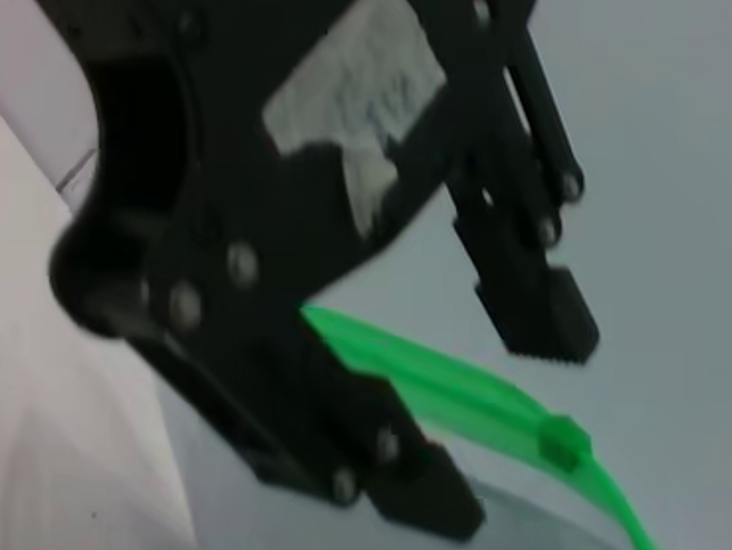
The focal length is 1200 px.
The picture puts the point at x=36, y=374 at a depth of 454 millimetres.
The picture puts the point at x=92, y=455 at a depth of 441 millimetres.
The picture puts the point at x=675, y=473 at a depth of 437 millimetres.
